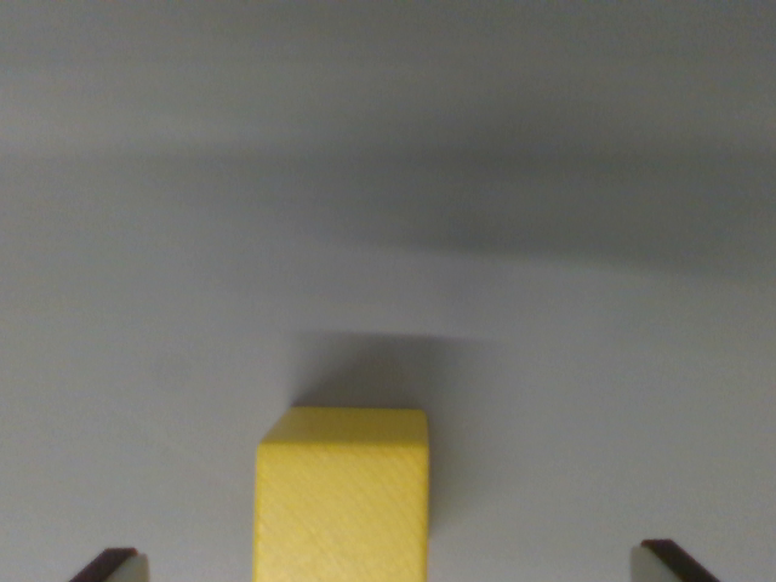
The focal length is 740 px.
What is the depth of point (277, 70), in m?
0.218
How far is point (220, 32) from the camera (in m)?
0.217
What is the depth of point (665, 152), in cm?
21.7
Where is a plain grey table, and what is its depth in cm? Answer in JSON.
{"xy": [388, 182], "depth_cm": 22.0}
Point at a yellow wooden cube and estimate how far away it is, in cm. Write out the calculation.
Pixel: (341, 496)
Edge pixels: (255, 494), (428, 494)
Span in pixels = 428 - 255 = 173 px
Physical span ≈ 4.3 cm
Depth = focal length × physical span / span in pixels = 740 × 4.3 / 173 = 18.4 cm
